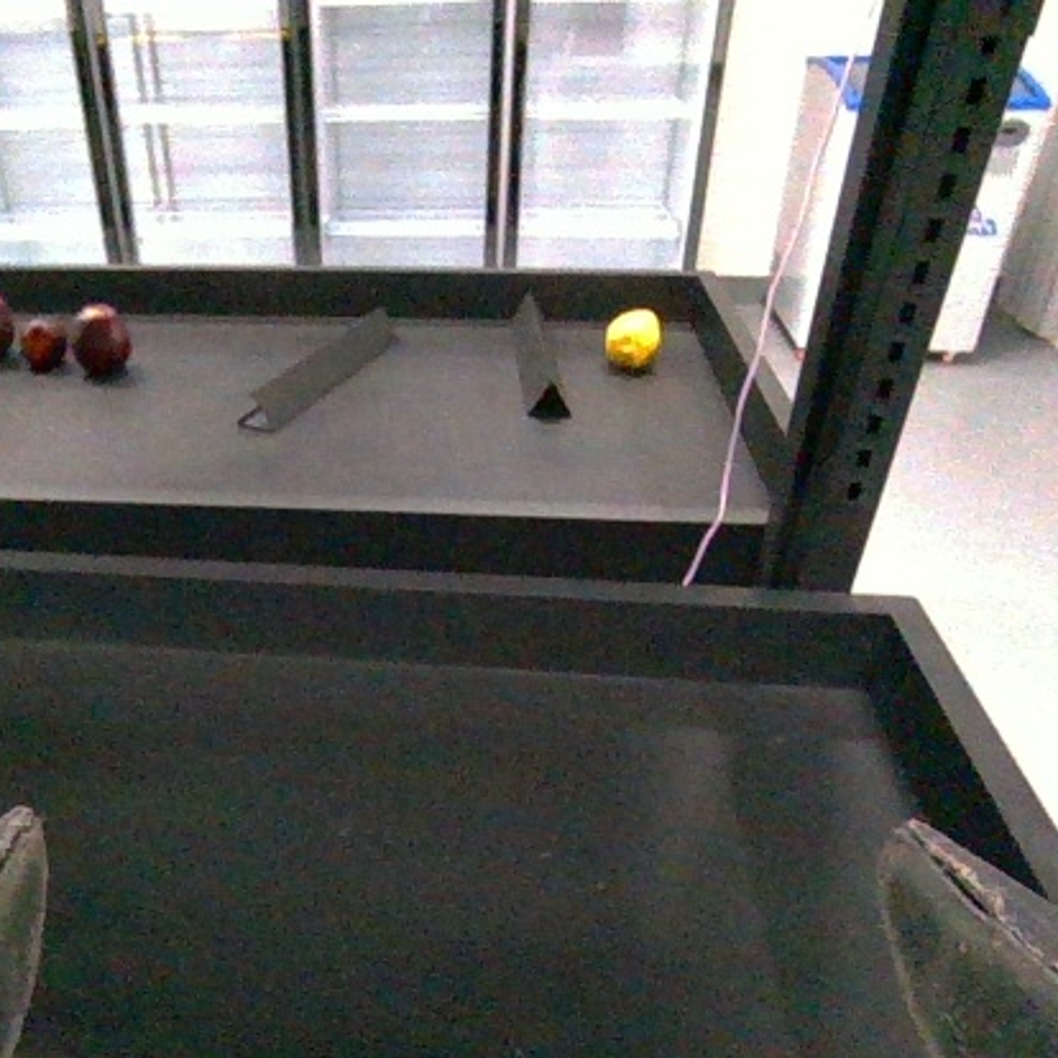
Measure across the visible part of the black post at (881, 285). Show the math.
Physical size ~ 7.5 cm
Opposite edges: (827, 268), (941, 305)
Apparent size = sqrt((941 - 827)**2 + (305 - 268)**2) = 120 px
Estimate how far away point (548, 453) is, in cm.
113.8
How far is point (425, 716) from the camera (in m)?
0.75
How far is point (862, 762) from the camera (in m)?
0.71
